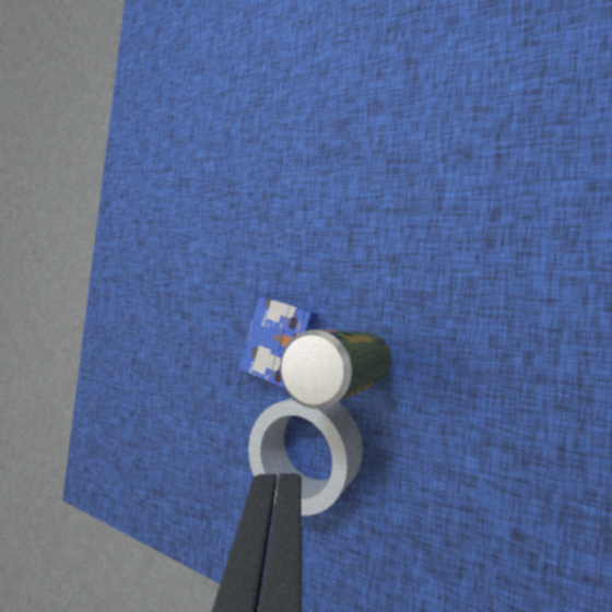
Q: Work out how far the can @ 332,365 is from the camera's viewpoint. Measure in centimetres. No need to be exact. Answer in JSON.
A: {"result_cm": 23}
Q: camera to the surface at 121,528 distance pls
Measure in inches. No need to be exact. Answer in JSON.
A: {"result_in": 19}
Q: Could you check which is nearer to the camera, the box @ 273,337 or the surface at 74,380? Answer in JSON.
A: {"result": "box @ 273,337"}
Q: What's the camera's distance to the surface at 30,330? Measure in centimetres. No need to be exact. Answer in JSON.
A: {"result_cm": 226}
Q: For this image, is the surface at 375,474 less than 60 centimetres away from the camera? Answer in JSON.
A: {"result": true}
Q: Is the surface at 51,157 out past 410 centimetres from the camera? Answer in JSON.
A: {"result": false}
